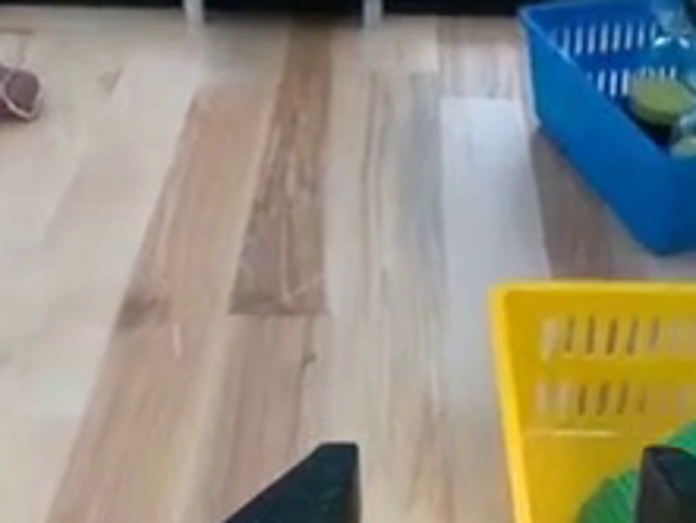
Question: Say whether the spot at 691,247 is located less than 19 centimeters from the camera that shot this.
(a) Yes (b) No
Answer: b

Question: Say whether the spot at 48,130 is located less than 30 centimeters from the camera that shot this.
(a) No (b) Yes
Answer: a

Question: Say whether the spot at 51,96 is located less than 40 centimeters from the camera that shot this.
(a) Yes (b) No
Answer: b

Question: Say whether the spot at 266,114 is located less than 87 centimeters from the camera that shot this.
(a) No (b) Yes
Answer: b

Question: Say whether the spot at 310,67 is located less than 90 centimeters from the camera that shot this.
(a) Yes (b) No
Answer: a

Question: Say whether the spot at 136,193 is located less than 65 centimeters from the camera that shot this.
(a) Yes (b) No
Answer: a

